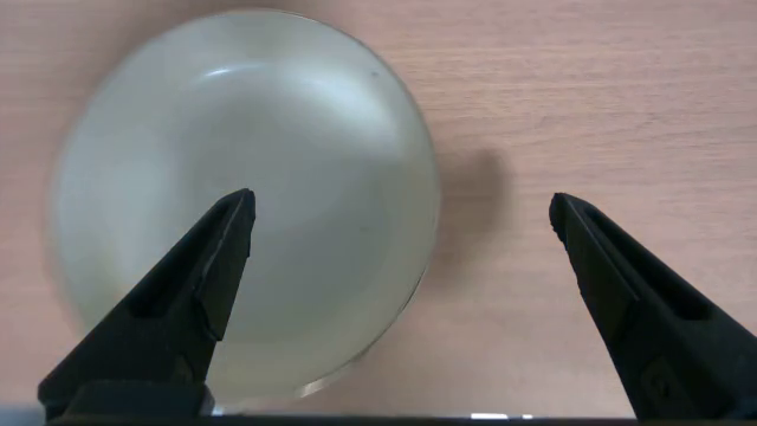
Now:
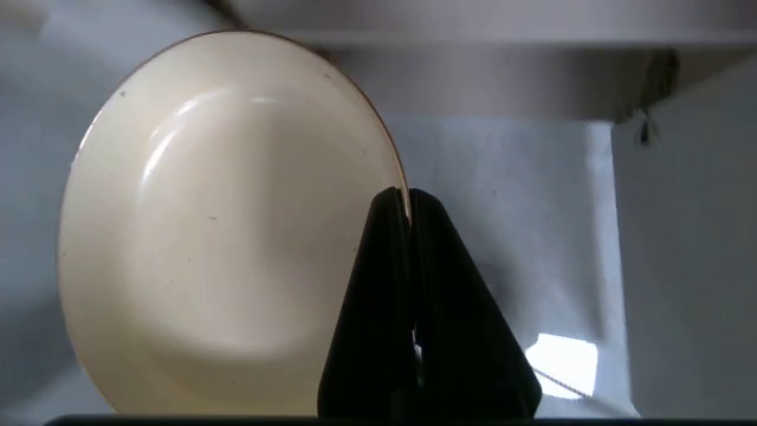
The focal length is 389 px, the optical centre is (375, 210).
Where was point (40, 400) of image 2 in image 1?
out of view
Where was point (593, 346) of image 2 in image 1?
out of view
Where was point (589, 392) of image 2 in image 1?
out of view
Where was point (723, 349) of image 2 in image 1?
out of view
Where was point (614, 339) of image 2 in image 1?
out of view
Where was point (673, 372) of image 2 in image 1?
out of view
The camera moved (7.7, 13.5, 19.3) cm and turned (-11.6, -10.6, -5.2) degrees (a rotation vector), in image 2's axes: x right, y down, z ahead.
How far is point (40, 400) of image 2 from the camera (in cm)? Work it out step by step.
In image 1: out of view, so can't triangulate
Depth by eye ~ 64.9 cm
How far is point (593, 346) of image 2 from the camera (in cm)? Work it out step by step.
In image 1: out of view, so can't triangulate
Depth by eye ~ 68.3 cm
